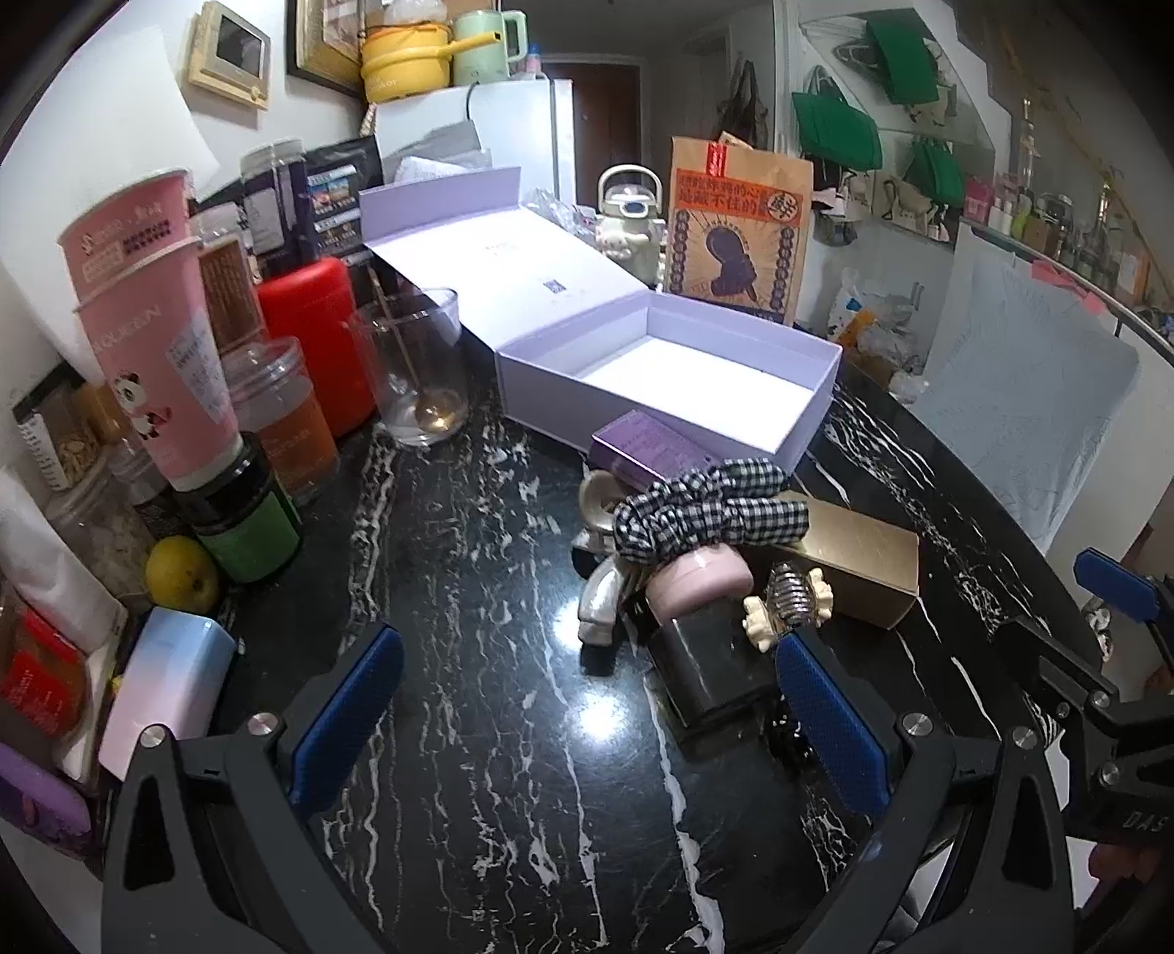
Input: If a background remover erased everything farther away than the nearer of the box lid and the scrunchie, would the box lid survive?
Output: No.
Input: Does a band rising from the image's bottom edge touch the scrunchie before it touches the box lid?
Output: Yes.
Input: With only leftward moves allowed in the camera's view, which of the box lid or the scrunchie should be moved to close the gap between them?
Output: The scrunchie.
